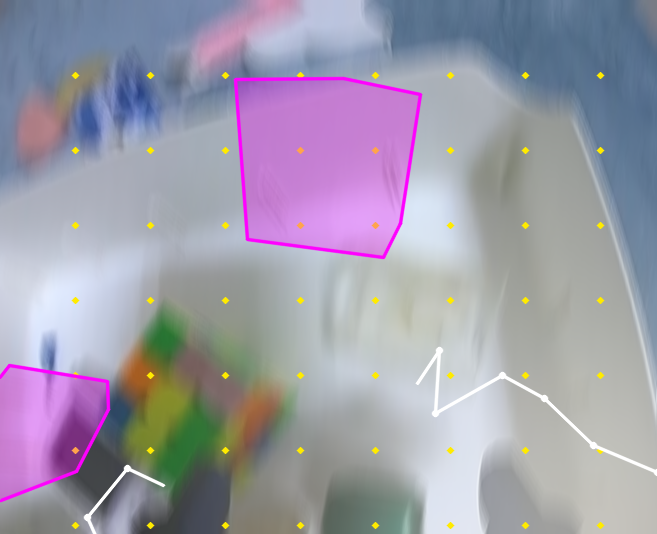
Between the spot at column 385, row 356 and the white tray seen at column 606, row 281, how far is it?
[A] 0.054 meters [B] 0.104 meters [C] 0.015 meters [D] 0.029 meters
[B]
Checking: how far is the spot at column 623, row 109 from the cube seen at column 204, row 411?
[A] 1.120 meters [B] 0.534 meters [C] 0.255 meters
[C]
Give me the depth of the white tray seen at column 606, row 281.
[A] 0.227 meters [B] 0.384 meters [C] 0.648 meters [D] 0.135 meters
[D]
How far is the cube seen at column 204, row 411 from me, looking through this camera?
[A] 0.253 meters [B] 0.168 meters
[B]
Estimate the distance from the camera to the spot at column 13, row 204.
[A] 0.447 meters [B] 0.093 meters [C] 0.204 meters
[C]
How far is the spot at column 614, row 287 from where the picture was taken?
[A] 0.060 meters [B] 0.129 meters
[B]
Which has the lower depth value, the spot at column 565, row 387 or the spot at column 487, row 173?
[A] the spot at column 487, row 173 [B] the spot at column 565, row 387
[B]
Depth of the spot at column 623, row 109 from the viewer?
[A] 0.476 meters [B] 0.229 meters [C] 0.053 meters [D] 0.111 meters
[B]
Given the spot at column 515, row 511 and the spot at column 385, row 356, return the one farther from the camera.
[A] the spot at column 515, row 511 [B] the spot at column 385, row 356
[B]
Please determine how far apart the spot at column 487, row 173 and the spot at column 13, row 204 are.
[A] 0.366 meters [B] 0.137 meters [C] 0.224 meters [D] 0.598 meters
[C]
